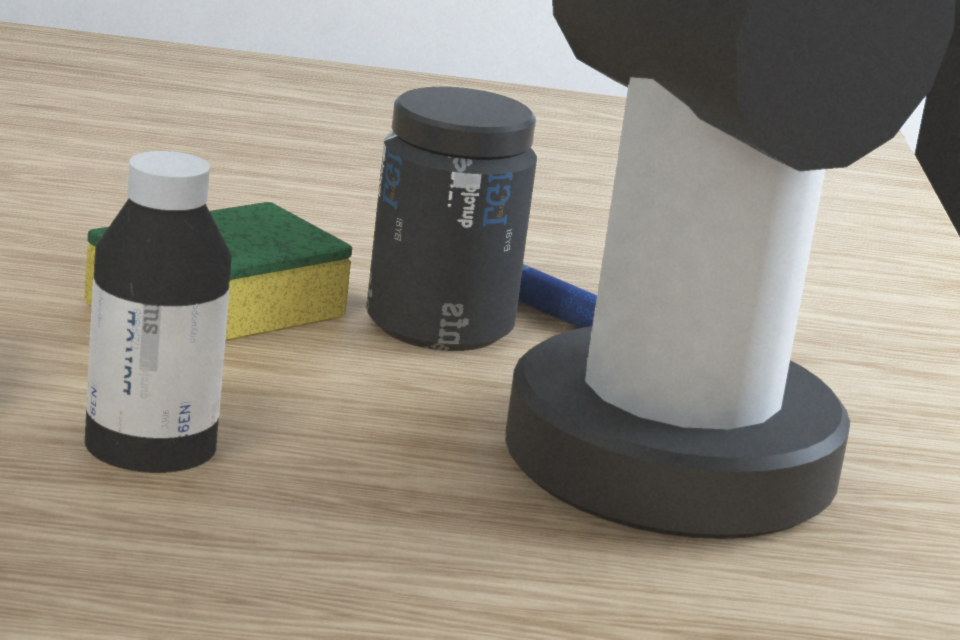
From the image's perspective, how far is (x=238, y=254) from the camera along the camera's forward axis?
95.9cm

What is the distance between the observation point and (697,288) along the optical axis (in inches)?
32.40

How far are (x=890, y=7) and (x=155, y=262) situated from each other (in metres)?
0.285

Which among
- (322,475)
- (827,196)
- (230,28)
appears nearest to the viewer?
(322,475)

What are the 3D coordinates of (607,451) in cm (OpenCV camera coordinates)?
(4.9, 5.0, 82.6)

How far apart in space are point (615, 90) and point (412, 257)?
0.480m

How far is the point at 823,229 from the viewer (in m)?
1.203

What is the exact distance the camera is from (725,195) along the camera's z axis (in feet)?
2.652

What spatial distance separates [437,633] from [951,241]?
1.848 ft

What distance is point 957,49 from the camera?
11.802ft

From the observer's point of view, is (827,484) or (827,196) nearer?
(827,484)

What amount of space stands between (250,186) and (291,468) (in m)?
0.337

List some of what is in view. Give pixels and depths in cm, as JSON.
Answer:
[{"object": "bottle", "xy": [158, 322], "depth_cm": 80.7}]

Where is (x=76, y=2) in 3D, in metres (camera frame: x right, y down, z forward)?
(-0.260, -0.205, 1.394)

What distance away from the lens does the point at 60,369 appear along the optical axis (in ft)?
2.983

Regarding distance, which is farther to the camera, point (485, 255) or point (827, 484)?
point (485, 255)

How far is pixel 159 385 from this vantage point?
817 millimetres

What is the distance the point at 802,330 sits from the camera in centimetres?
105.4
